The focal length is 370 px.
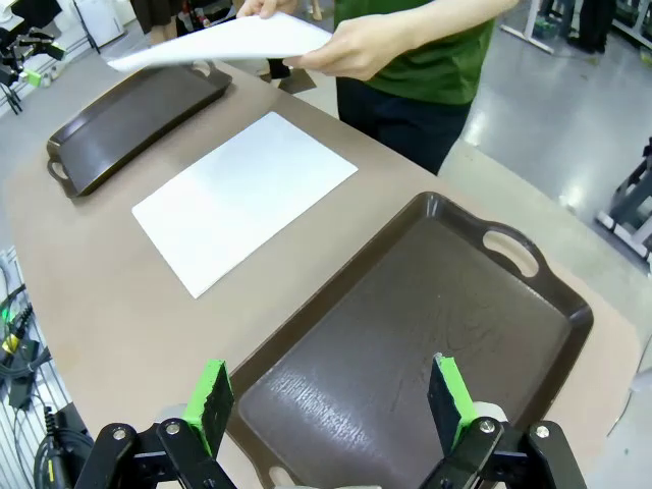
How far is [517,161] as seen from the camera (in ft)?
5.409

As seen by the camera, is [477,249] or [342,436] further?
[477,249]

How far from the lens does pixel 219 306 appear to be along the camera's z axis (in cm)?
44.4

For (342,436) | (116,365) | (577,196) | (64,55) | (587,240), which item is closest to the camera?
(342,436)

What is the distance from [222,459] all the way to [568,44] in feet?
11.544

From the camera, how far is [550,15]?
2.345 m

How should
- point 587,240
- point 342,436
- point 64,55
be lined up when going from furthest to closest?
point 587,240 → point 64,55 → point 342,436

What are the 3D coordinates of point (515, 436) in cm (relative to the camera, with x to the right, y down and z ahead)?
(5.3, 5.1, 8.6)

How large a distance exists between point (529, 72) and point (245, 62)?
199.5 cm

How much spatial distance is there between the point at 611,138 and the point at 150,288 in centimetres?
249.9

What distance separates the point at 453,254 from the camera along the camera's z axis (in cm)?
44.5

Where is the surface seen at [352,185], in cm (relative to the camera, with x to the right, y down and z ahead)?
(3.7, -9.9, 52.0)

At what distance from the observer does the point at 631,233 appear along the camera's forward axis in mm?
1395

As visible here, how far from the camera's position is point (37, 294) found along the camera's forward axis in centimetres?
47.5

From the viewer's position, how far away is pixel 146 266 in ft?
1.585

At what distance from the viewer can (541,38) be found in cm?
228.6

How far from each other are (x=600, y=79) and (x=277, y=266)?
3.002 metres

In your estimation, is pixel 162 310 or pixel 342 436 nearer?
pixel 342 436

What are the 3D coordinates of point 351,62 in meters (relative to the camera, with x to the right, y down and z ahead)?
(0.027, -0.211, 0.365)

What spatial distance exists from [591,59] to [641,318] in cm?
228.9

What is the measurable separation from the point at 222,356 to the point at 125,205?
32.2 centimetres

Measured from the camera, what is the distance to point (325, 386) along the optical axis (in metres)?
0.379

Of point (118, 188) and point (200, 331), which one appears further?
point (118, 188)
